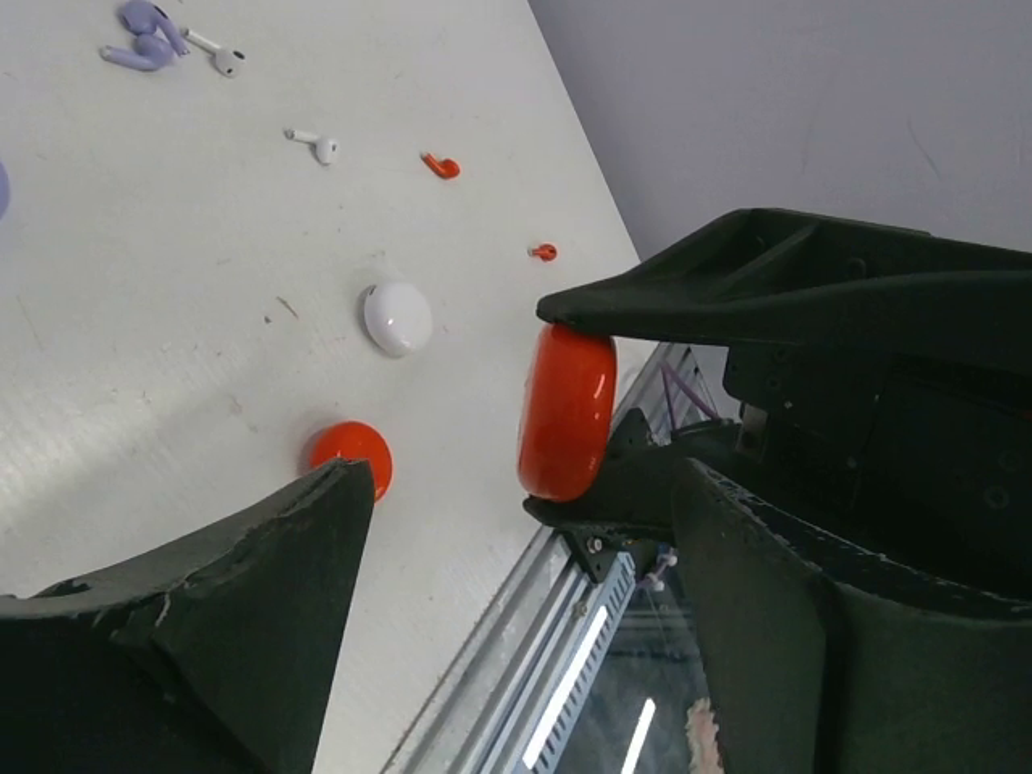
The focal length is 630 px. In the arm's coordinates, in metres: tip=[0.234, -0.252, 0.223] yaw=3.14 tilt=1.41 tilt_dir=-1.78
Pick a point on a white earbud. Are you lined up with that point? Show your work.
White earbud: pixel (228, 60)
Where the gripper would land if it went straight down: (144, 559)
Gap right in the picture ≈ -0.030 m, ignoring height (the point only appears right of the landing spot because of the viewpoint)
Gap up in the picture ≈ 0.262 m
Picture right, in the arm's axes = (cos(yaw), sin(yaw)) = (cos(3.14), sin(3.14)) = (-1.000, 0.002)
Picture up, in the arm's axes = (-sin(yaw), cos(yaw)) = (-0.002, -1.000)
Move = gap right × picture right + gap up × picture up = -0.030 × (-1.000, 0.002) + 0.262 × (-0.002, -1.000) = (0.029, -0.262) m
Goal = tip + move = (0.234, -0.252) + (0.029, -0.262) = (0.263, -0.514) m
Distance to move = √(0.029² + (-0.262)²) = 0.264 m
Lined up (within 0.02 m)? 0.264 ≥ 0.02, so no
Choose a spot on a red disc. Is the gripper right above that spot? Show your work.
Red disc: pixel (352, 439)
Where the gripper would land if it went straight down: (144, 559)
Gap right in the picture ≈ 0.083 m
Gap up in the picture ≈ 0.074 m
Picture right, in the arm's axes = (cos(yaw), sin(yaw)) = (cos(3.14), sin(3.14)) = (-1.000, 0.002)
Picture up, in the arm's axes = (-sin(yaw), cos(yaw)) = (-0.002, -1.000)
Move = gap right × picture right + gap up × picture up = 0.083 × (-1.000, 0.002) + 0.074 × (-0.002, -1.000) = (-0.083, -0.074) m
Goal = tip + move = (0.234, -0.252) + (-0.083, -0.074) = (0.151, -0.326) m
Distance to move = √((-0.083)² + (-0.074)²) = 0.111 m
Lined up (within 0.02 m)? 0.111 ≥ 0.02, so no
